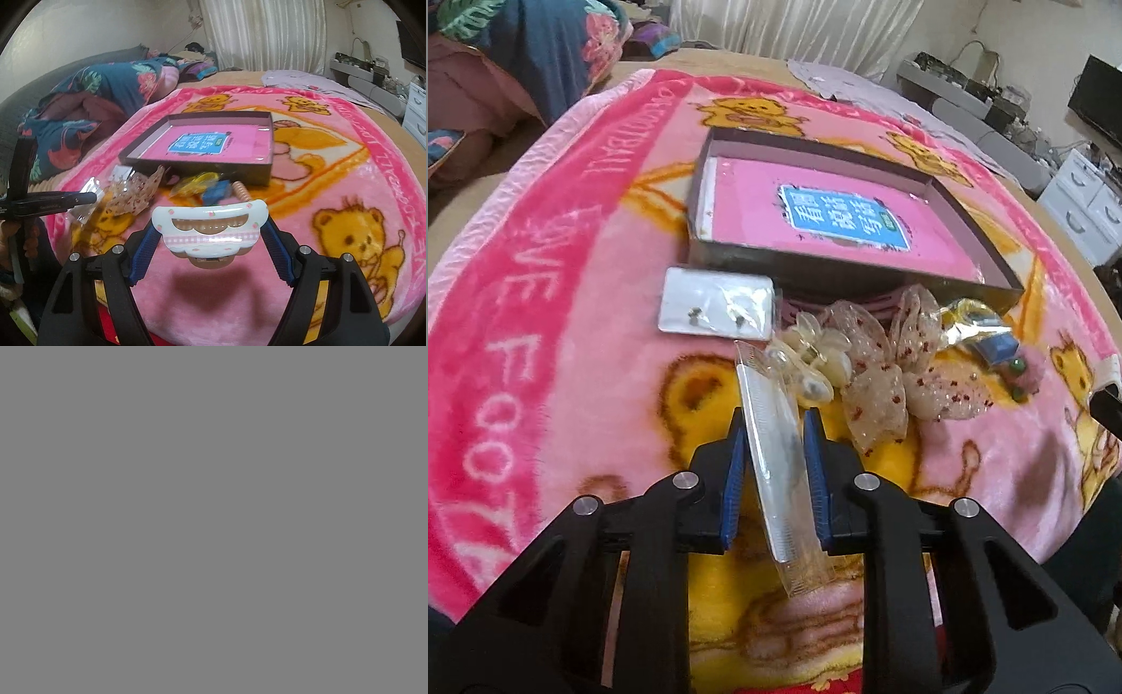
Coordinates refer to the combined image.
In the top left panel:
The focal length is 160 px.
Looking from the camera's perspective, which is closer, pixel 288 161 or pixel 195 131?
pixel 288 161

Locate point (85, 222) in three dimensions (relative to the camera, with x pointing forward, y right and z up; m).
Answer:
(0.200, -0.205, -0.077)

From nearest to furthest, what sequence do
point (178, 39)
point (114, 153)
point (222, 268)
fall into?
point (222, 268), point (114, 153), point (178, 39)

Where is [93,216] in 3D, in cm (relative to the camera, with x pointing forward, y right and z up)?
(22.7, -20.8, -7.2)

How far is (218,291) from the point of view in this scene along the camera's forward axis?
13.4 centimetres

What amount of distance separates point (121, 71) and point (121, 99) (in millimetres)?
133

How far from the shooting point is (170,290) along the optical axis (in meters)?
0.140

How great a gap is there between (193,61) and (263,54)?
114.8cm

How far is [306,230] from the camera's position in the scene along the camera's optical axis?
6.59 inches

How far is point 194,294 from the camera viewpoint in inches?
5.30

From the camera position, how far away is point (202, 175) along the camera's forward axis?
0.782 feet

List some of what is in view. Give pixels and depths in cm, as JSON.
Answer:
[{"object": "pink blanket", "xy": [346, 165], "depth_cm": 23.9}, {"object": "white hair clip", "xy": [210, 229], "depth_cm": 9.6}, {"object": "dark flowered quilt", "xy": [88, 96], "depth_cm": 48.0}]

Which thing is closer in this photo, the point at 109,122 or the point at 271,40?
the point at 109,122

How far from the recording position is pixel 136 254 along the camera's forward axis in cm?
6.8

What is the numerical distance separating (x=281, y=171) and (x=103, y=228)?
1.011 ft

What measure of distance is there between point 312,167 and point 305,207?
96 mm

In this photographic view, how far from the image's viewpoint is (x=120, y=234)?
194 millimetres

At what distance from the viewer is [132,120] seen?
1.846ft
